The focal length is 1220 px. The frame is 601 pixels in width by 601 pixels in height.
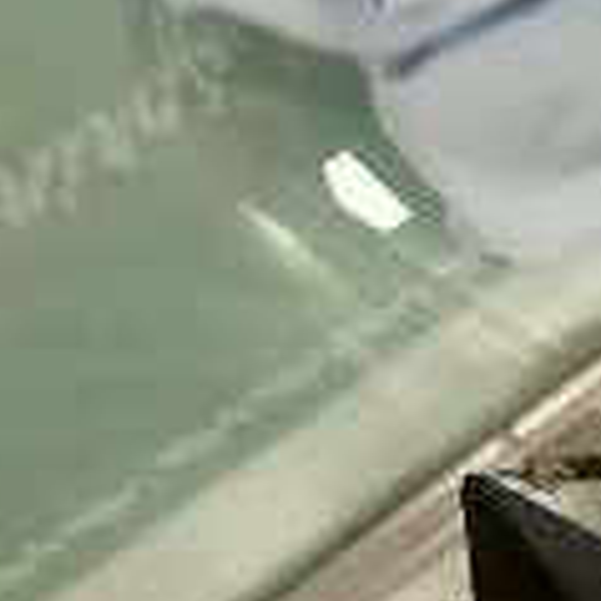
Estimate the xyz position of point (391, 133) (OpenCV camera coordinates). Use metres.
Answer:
(0.025, -0.047, 0.345)

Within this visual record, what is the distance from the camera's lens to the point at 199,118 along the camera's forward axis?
1.116 feet

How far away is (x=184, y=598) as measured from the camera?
1.308ft

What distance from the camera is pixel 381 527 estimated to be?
42.3 centimetres

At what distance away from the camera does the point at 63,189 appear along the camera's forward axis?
12.91 inches

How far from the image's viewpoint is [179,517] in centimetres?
38.6

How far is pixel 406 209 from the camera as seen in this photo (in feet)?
1.265

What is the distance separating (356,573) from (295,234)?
0.128 meters

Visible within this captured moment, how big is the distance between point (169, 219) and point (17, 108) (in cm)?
5.6

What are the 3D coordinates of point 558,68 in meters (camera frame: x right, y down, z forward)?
(0.072, -0.065, 0.347)

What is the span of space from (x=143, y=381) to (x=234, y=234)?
52mm

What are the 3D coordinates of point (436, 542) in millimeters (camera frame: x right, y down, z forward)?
(48, 86, 430)

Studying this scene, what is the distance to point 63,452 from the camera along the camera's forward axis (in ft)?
1.169

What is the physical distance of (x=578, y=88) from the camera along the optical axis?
1.156ft

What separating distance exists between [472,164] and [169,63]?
0.091 m

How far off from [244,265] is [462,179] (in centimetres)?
6.8

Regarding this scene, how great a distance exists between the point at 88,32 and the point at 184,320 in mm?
90

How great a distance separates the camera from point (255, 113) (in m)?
0.348
